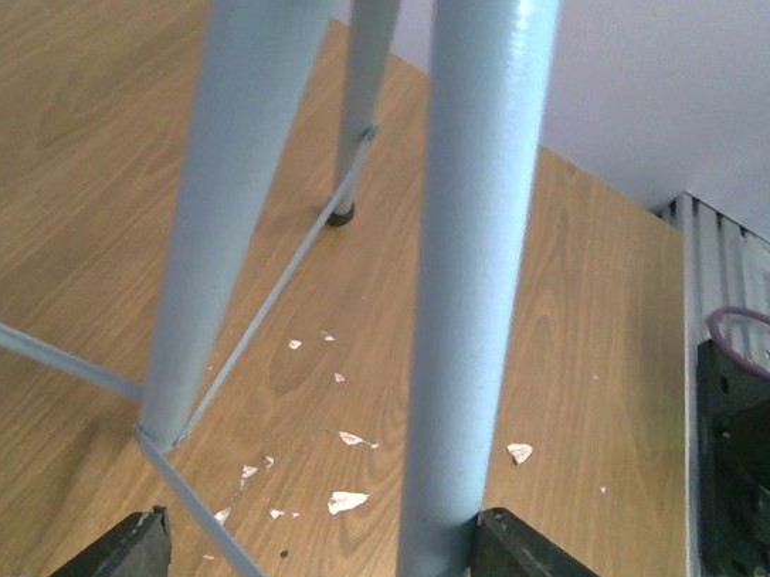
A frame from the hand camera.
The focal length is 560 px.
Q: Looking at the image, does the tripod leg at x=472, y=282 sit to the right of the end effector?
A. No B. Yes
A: B.
